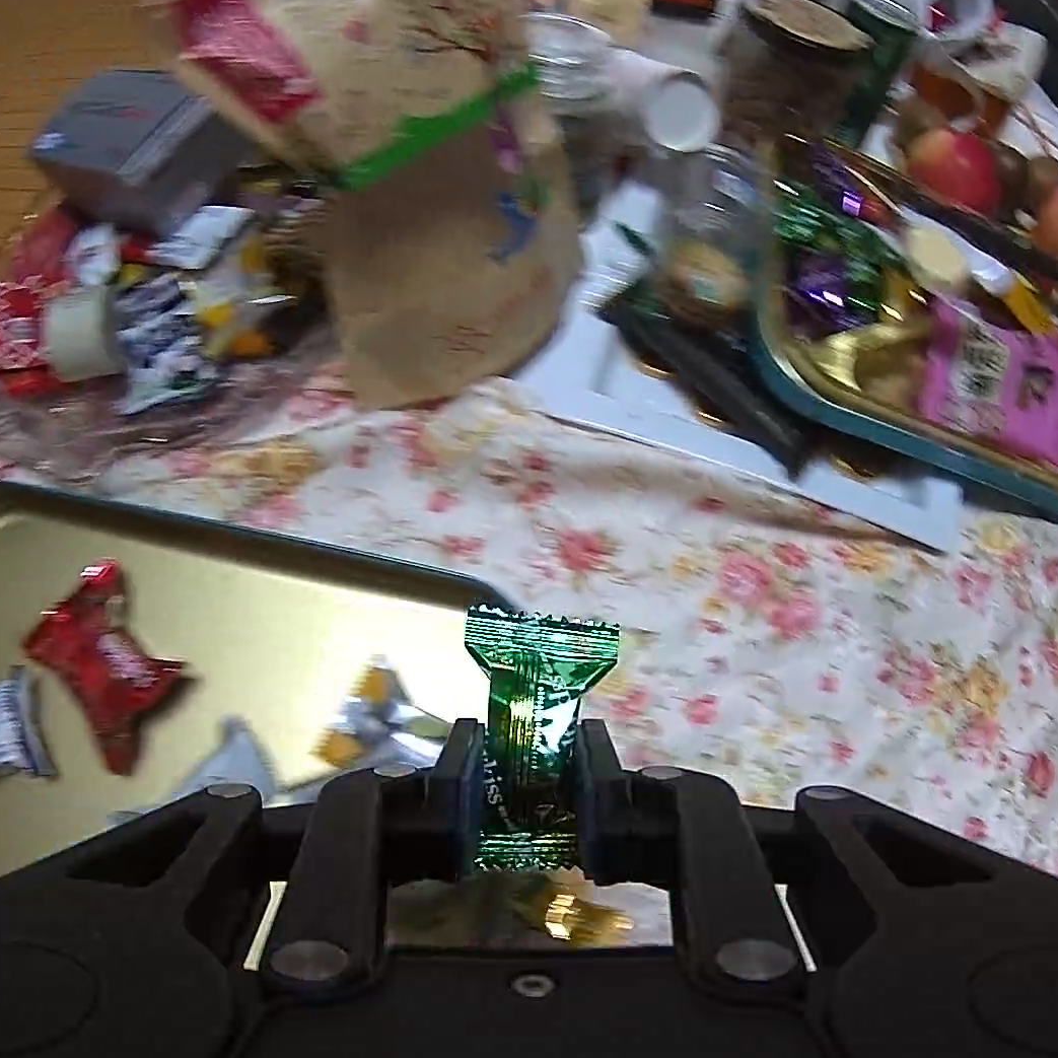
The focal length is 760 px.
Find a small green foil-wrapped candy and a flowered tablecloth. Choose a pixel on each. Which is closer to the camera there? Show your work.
Small green foil-wrapped candy: pixel (537, 712), depth ≈ 13.9 cm
Flowered tablecloth: pixel (783, 611), depth ≈ 34.4 cm
Depths: 13.9 < 34.4
Answer: small green foil-wrapped candy
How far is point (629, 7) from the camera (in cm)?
42.0
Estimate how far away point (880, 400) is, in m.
0.33
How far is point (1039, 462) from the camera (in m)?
0.35
